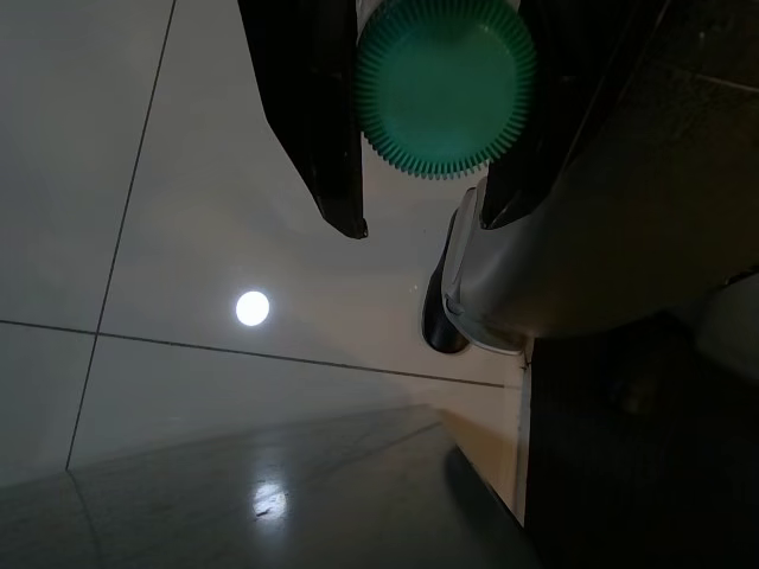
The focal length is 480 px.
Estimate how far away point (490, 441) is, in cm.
62.8
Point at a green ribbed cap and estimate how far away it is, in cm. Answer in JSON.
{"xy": [446, 84], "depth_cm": 7.7}
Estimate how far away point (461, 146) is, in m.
0.08
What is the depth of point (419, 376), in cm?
62.9
